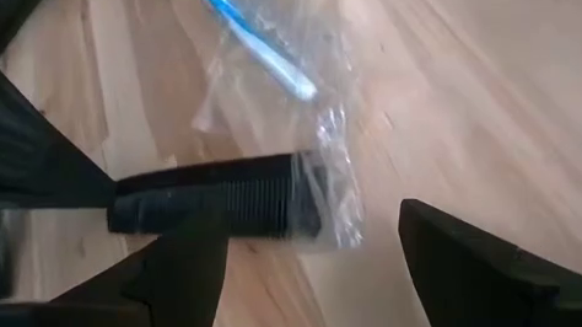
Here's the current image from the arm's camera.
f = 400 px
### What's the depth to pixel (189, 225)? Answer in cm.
8.7 centimetres.

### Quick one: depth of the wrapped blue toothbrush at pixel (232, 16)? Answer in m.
0.177 metres.

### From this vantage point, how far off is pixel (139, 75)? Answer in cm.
21.3 centimetres.

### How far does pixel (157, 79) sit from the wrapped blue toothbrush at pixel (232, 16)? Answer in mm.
55 millimetres.

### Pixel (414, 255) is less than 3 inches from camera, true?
No.

